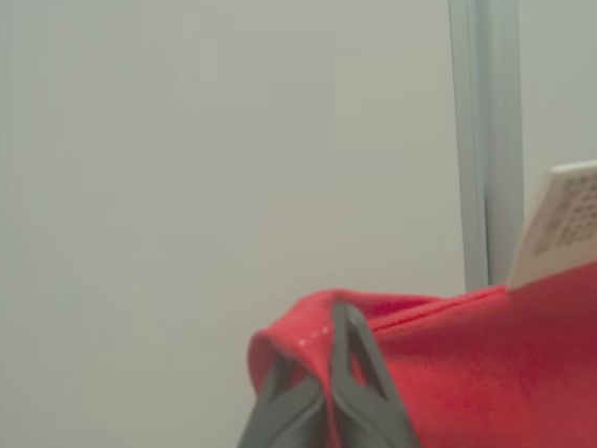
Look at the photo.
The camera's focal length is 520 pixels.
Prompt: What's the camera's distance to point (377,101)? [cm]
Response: about 46.9 cm

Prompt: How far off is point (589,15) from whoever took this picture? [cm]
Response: about 51.9 cm

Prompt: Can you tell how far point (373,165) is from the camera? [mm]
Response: about 471 mm

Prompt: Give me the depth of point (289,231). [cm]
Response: about 45.3 cm

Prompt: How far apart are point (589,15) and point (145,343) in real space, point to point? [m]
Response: about 0.524 m

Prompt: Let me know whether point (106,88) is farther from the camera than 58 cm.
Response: nope

